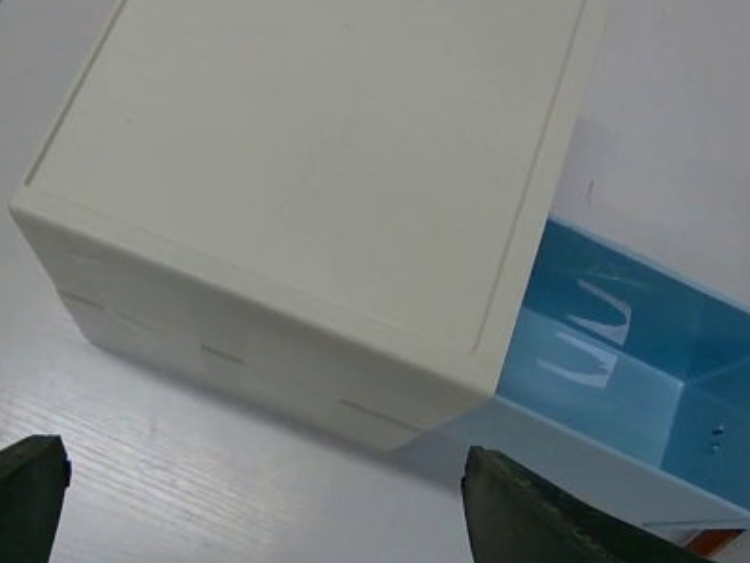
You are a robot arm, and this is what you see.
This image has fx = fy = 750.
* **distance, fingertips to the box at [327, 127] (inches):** 5.8
